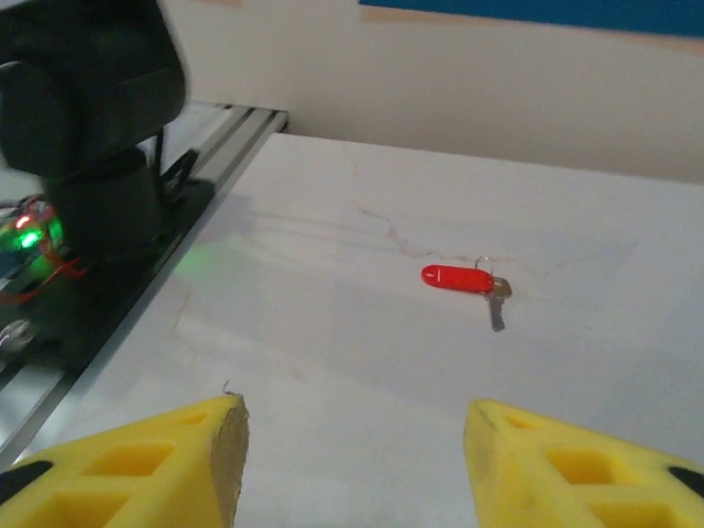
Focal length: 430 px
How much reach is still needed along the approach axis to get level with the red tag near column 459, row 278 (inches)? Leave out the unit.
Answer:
7.4
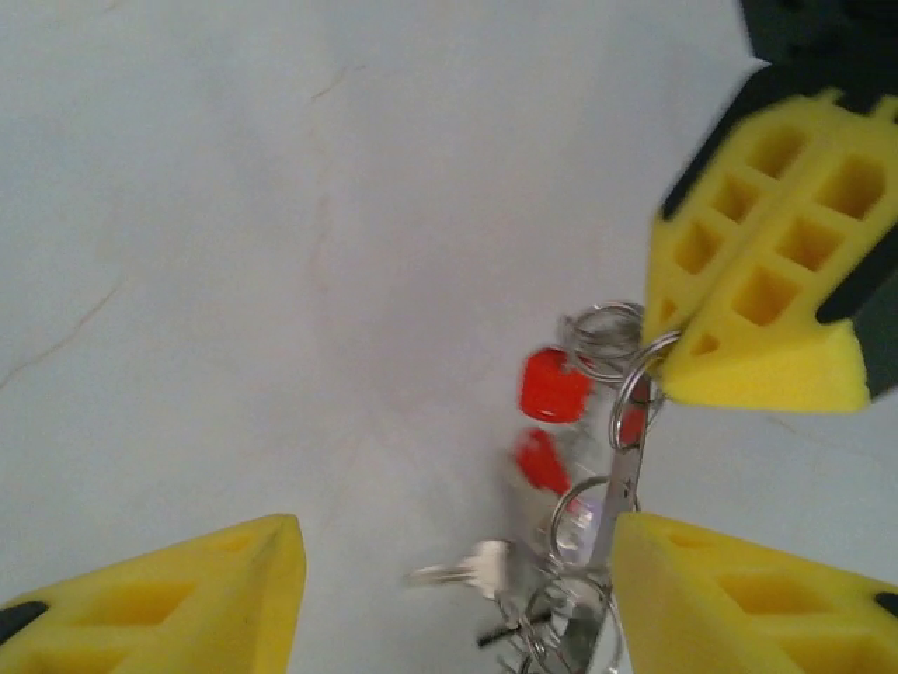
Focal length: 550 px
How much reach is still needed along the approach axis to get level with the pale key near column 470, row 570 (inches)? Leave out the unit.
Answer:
4.1
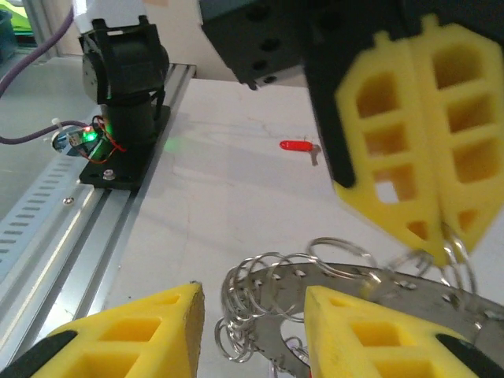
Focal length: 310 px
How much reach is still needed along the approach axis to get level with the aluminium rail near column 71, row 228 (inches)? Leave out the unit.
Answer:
7.3
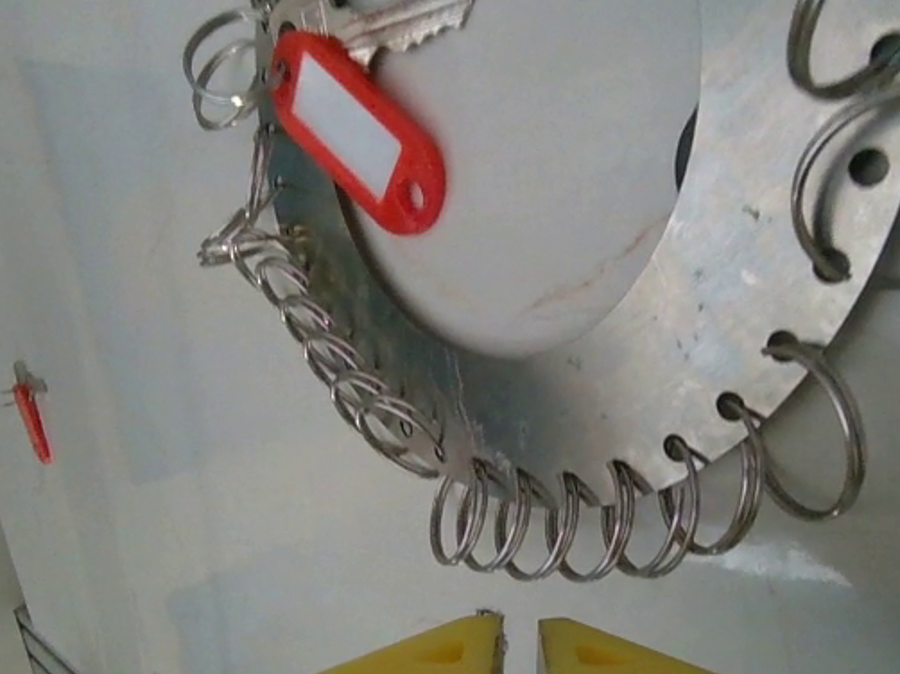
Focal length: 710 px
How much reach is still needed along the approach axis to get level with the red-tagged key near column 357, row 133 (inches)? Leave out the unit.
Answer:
2.9
